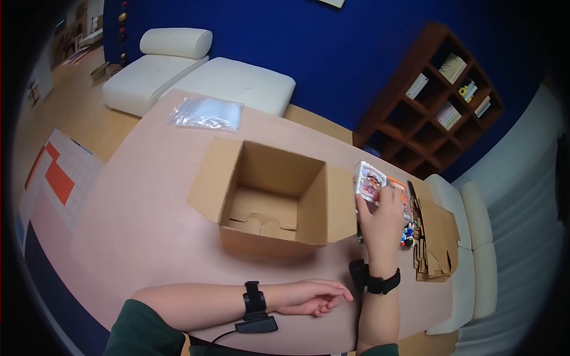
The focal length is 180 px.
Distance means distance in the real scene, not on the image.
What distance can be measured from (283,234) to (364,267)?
0.599 ft

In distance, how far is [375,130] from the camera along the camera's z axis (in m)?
1.614

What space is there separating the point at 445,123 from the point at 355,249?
179.9 centimetres

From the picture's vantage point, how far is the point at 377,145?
5.940 feet

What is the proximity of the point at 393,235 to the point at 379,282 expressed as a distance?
8.8 cm

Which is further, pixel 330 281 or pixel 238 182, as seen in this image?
pixel 238 182

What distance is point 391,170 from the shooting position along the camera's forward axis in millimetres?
616

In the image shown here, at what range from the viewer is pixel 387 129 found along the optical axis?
153.4cm

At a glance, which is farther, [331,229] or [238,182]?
[238,182]

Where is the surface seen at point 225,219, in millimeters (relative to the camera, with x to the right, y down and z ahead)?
(-127, 77, 335)

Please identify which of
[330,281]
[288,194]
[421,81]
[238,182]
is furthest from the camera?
[421,81]

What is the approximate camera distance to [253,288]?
26.8 centimetres

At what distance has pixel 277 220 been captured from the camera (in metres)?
0.390

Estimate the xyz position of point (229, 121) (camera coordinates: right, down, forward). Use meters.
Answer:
(-0.171, -0.167, 0.482)

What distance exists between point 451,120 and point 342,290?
1.977m

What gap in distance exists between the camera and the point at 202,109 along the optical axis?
0.472 meters

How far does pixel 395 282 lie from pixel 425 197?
1.527 feet

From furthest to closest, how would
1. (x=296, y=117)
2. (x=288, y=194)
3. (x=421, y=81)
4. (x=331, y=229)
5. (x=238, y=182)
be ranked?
(x=296, y=117)
(x=421, y=81)
(x=288, y=194)
(x=238, y=182)
(x=331, y=229)

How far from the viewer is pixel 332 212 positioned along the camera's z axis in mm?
273

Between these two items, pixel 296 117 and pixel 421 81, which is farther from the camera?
pixel 296 117

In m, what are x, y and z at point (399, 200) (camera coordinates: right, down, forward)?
(0.199, 0.038, 0.289)

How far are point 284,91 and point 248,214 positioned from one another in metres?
1.344

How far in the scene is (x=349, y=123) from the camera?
6.305ft
